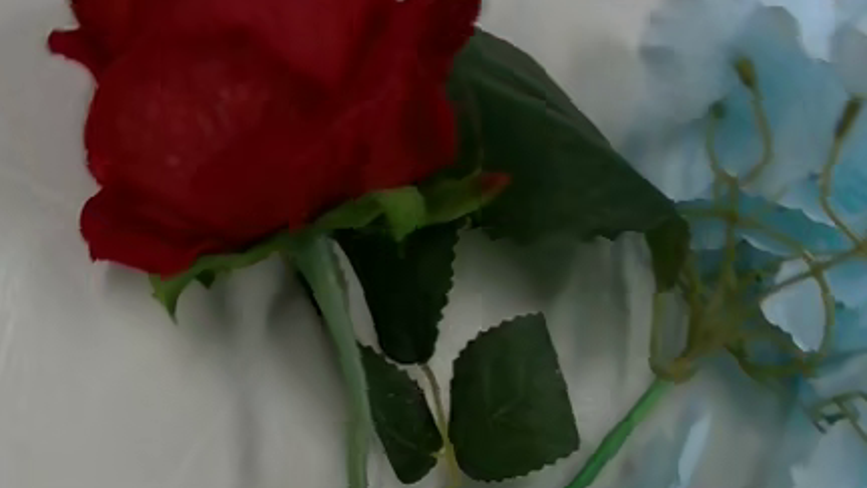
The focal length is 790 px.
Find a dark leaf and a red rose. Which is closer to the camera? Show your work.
Dark leaf: at (510, 400), depth ≈ 17.6 cm
Red rose: at (245, 69), depth ≈ 13.3 cm
Comparison: 13.3 < 17.6
Closer: red rose
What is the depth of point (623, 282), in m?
0.24
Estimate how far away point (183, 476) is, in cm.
18.0
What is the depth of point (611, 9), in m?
0.25
